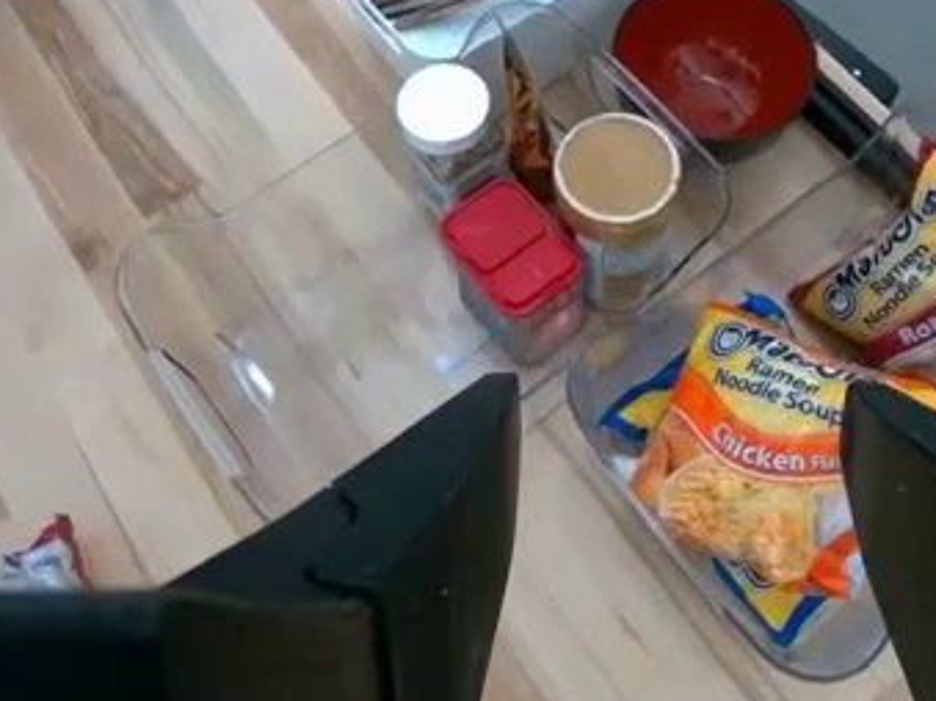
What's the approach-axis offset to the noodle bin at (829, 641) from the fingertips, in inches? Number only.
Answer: 9.7
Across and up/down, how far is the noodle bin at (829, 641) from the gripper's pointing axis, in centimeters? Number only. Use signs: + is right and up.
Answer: +9.8, -26.7
